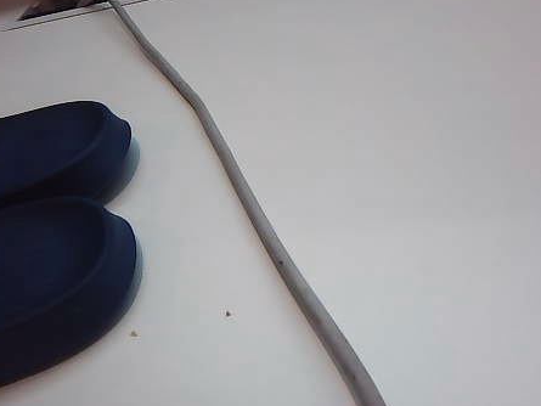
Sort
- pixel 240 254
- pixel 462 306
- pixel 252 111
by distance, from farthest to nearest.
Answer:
1. pixel 252 111
2. pixel 240 254
3. pixel 462 306

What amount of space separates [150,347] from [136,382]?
0.63 inches

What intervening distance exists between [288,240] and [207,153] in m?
0.093

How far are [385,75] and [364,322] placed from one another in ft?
0.568

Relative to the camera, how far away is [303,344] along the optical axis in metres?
0.208

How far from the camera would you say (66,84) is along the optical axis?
1.402ft

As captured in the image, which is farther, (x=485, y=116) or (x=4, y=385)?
(x=485, y=116)

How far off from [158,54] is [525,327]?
323 millimetres

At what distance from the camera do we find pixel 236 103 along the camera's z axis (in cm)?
34.6

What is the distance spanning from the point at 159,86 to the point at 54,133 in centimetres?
9.2

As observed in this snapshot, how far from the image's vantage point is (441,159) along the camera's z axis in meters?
0.263

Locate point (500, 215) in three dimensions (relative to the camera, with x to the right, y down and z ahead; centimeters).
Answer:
(9.3, 0.5, 23.0)

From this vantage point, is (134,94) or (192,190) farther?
(134,94)

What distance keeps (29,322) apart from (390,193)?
0.164 m

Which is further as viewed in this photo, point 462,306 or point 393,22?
point 393,22

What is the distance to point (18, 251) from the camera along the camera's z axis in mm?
257

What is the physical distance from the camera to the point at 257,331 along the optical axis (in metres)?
0.217

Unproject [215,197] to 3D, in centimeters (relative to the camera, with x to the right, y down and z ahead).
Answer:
(-2.8, -0.3, 28.4)

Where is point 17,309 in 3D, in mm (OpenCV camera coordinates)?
(-105, 44, 224)

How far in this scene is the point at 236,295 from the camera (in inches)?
9.15

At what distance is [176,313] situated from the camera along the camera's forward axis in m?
0.233

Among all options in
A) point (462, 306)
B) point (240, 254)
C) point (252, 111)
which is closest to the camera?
point (462, 306)

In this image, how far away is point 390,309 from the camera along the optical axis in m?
0.208
